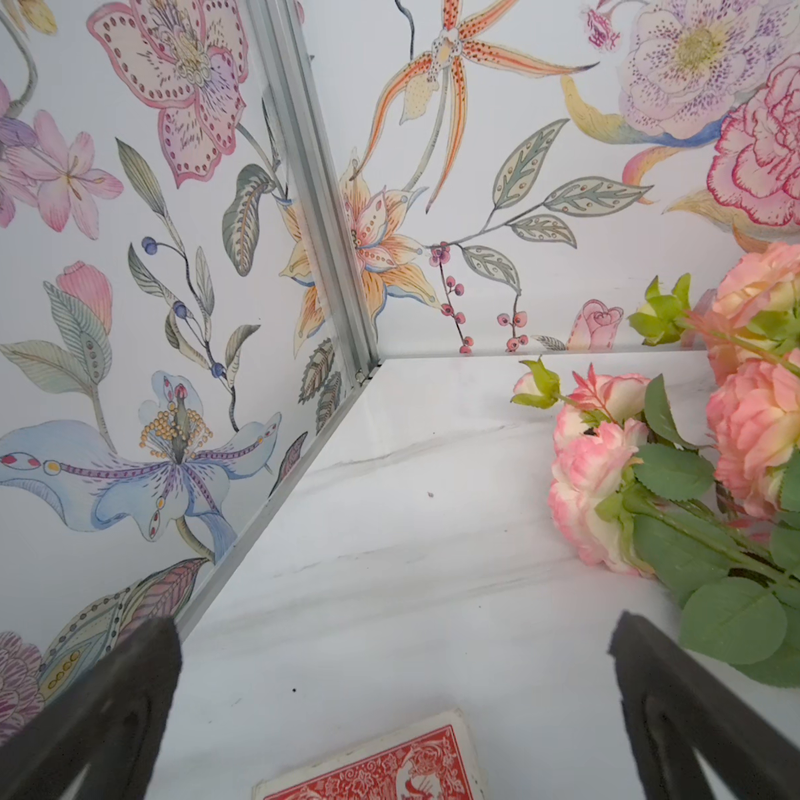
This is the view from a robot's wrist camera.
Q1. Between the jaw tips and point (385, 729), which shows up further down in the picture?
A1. point (385, 729)

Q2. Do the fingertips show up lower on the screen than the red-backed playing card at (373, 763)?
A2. no

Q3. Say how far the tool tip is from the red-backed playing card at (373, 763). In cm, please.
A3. roughly 12.3 cm

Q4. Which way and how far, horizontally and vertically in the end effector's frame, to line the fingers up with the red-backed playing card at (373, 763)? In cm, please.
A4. 1.0 cm to the left and 11.8 cm down

